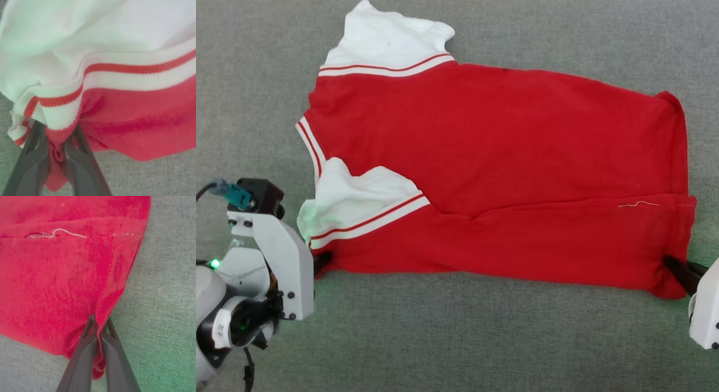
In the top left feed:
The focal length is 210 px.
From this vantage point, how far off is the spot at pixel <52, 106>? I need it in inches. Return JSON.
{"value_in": 3.2}

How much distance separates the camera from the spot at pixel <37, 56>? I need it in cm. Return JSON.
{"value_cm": 8.1}

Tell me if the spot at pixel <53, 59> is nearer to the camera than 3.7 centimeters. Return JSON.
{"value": false}

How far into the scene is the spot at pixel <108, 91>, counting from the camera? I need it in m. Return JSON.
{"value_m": 0.097}

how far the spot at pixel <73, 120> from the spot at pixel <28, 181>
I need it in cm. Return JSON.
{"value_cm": 3.1}

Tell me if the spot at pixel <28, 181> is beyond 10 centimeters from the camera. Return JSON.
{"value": false}

